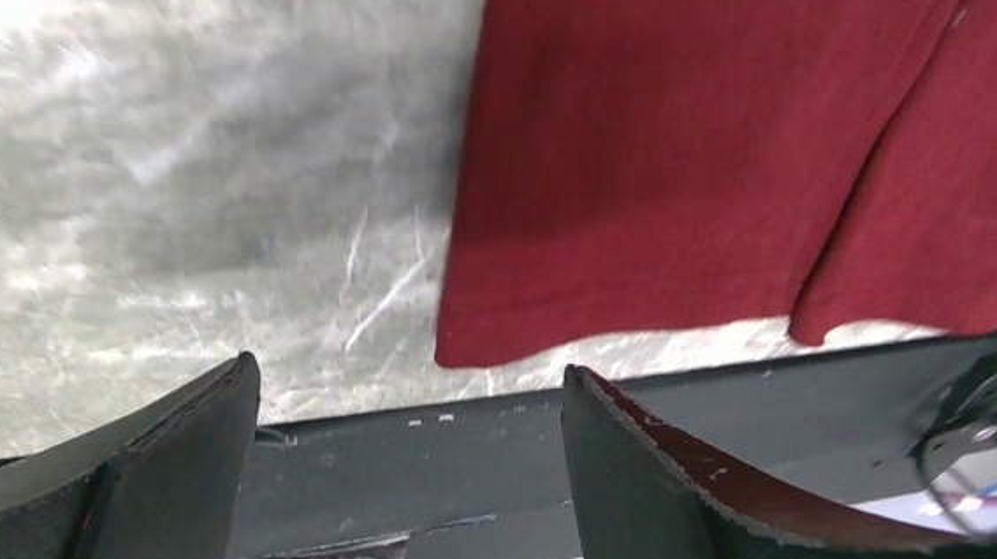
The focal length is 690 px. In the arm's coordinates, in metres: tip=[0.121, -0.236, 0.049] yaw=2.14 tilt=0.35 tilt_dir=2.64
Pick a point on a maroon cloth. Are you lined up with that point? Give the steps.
Maroon cloth: pixel (737, 97)
Where the gripper would land: (364, 257)
Gap right in the picture: about 0.099 m
Gap up in the picture: about 0.034 m
Picture right, in the arm's axes = (cos(yaw), sin(yaw)) = (cos(2.14), sin(2.14)) = (-0.539, 0.842)
Picture up, in the arm's axes = (-sin(yaw), cos(yaw)) = (-0.842, -0.539)
Move = gap right * picture right + gap up * picture up = 0.099 * (-0.539, 0.842) + 0.034 * (-0.842, -0.539) = (-0.082, 0.065) m
New position = tip + move = (0.121, -0.236) + (-0.082, 0.065) = (0.039, -0.171) m
Distance to move = sqrt((-0.082)^2 + 0.065^2) = 0.105 m
Lined up (within 0.02 m)? 0.105 >= 0.02, so no
